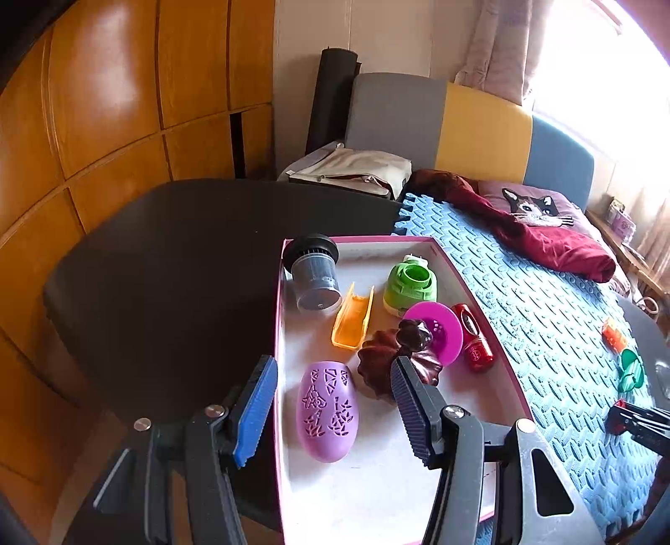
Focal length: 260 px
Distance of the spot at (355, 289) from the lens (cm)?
Maybe 27.2 cm.
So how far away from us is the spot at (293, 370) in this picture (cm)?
Its depth is about 20.2 cm.
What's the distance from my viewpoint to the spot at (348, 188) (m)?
The depth is 0.568 m.
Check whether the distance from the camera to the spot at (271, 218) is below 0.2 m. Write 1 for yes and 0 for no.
0
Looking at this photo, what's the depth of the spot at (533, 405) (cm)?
Its depth is about 17.4 cm.
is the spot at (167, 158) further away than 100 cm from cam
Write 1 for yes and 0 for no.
0
